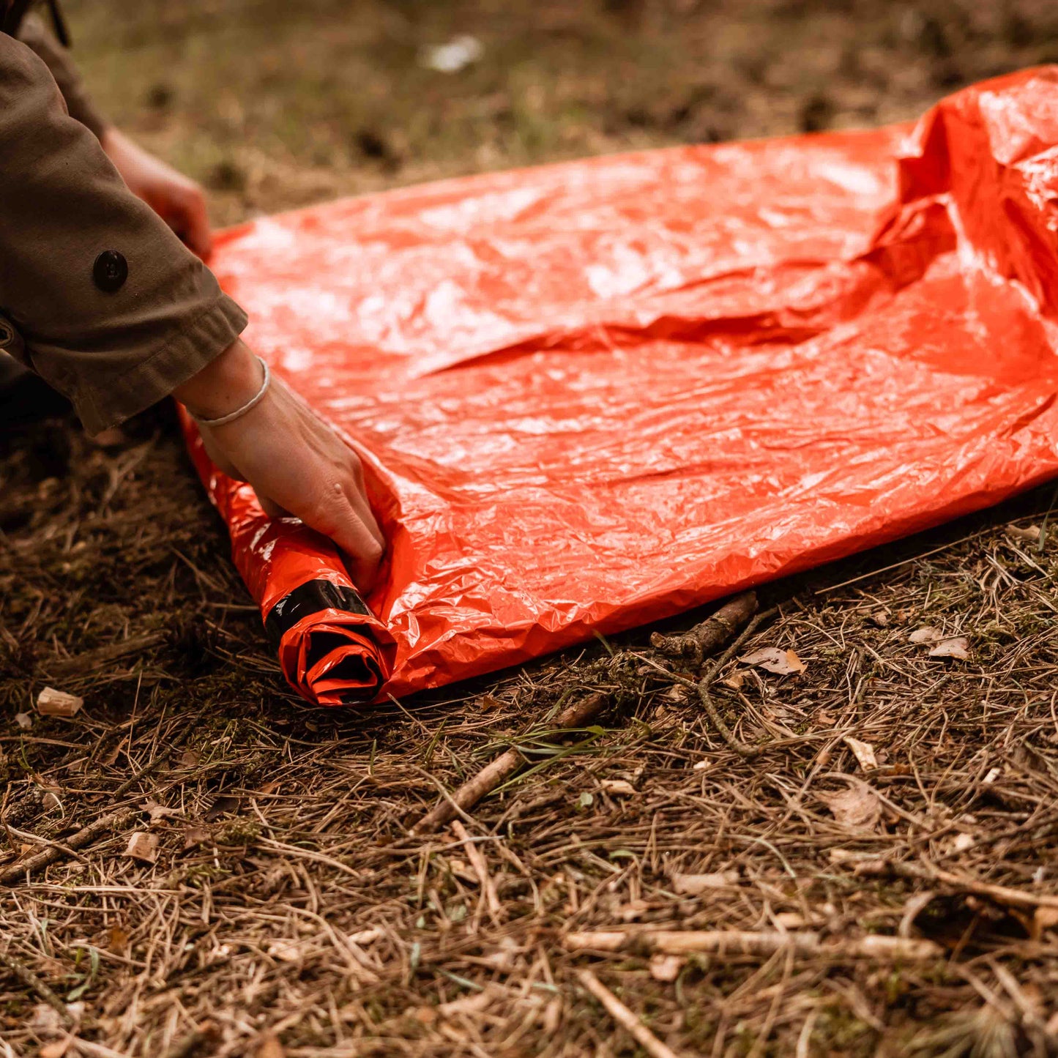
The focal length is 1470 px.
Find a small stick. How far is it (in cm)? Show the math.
Location: (751, 943)
Opposite edges: (567, 939), (941, 949)
Span in pixels = √((941 − 567)² + (949 − 939)²) = 374 px
Real span ≈ 24.0 cm
Depth = focal length × real span / span in pixels = 1470 × 24.0 / 374 = 94.3 cm
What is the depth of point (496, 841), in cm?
103.0
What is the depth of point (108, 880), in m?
1.051
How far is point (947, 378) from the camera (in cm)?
131.3
